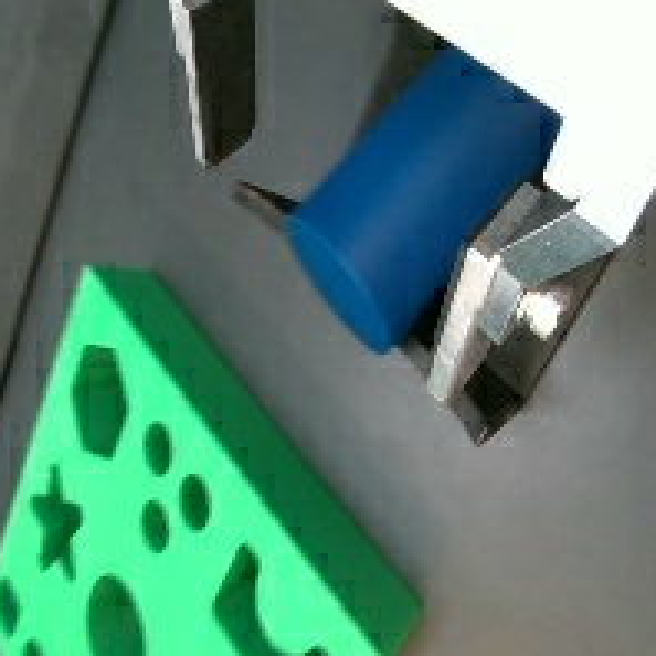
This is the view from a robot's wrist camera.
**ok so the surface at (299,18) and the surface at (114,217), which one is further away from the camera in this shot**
The surface at (114,217)

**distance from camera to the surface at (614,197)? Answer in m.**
About 0.092 m

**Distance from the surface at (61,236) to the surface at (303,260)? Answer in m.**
About 0.274 m

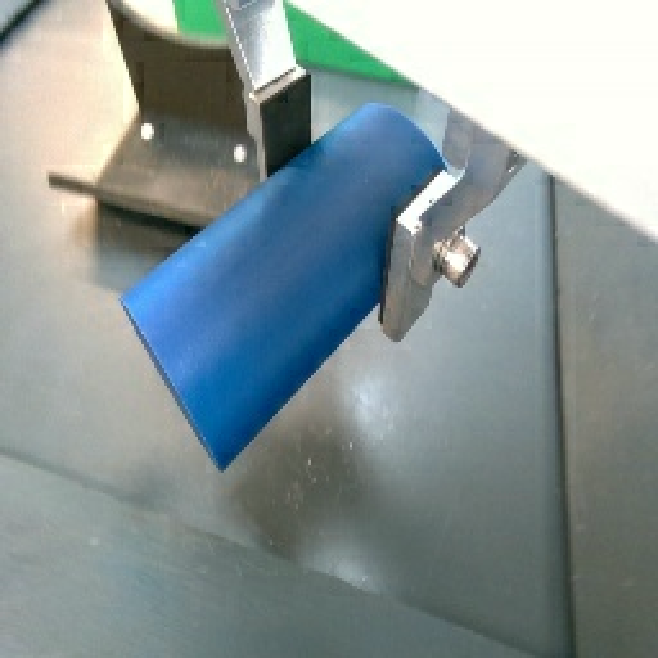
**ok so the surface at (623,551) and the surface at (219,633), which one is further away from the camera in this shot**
The surface at (623,551)

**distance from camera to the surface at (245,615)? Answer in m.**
About 0.157 m

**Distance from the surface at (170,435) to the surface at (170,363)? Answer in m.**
About 0.138 m

